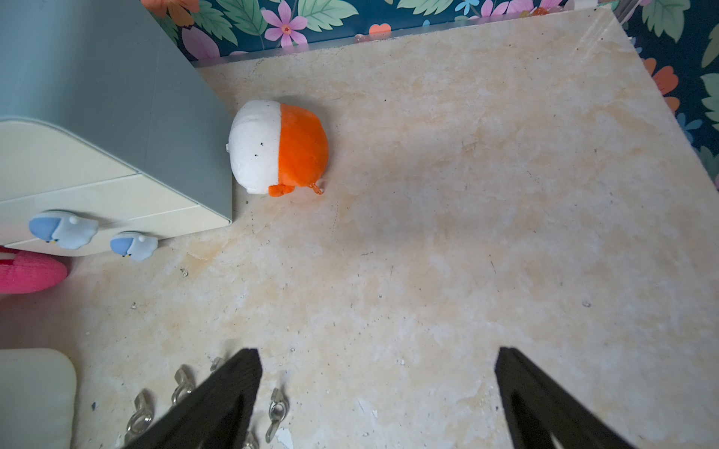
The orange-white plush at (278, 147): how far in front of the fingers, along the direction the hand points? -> 17.1 centimeters
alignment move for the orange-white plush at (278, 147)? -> 8.3 centimeters left, 4.1 centimeters up
